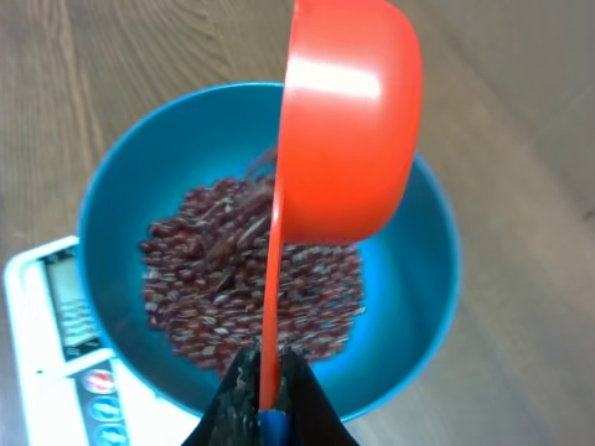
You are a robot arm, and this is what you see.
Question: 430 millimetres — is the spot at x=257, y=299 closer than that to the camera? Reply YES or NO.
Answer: YES

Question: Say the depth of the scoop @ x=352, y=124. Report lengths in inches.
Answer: Depth: 3.7 inches.

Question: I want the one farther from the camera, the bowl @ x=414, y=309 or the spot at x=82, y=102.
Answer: Probably the spot at x=82, y=102.

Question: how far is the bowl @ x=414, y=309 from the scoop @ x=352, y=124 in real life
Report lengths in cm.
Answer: About 12.8 centimetres.

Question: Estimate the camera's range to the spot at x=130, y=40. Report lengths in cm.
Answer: Somewhere near 35.4 centimetres.

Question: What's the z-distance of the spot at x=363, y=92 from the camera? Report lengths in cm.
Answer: The camera is 9.3 centimetres from the spot at x=363, y=92.

